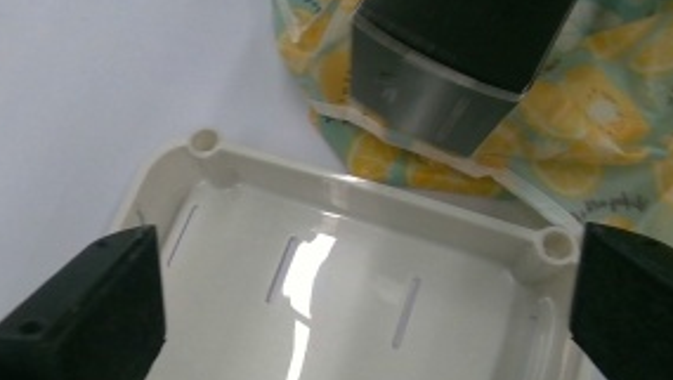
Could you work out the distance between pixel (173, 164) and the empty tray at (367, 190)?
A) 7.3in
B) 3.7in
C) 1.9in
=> B) 3.7in
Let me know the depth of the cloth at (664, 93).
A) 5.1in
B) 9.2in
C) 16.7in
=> B) 9.2in
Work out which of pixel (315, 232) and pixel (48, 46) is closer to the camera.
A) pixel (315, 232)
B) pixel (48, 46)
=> A) pixel (315, 232)
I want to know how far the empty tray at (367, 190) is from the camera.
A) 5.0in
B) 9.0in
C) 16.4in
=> B) 9.0in
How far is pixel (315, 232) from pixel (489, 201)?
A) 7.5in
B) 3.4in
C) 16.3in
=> B) 3.4in
